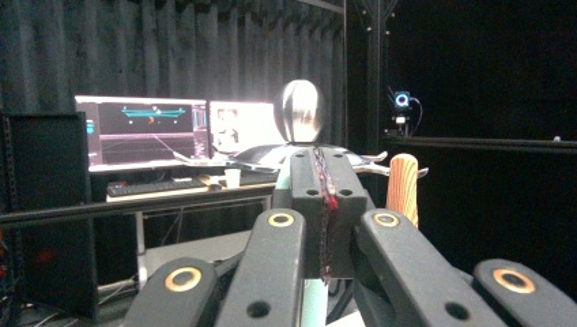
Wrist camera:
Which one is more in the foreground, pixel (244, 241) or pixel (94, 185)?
pixel (94, 185)

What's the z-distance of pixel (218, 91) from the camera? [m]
2.03

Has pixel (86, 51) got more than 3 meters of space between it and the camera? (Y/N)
N.

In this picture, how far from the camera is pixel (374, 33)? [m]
1.51

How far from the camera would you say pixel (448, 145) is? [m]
1.24

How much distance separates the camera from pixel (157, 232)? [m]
1.81

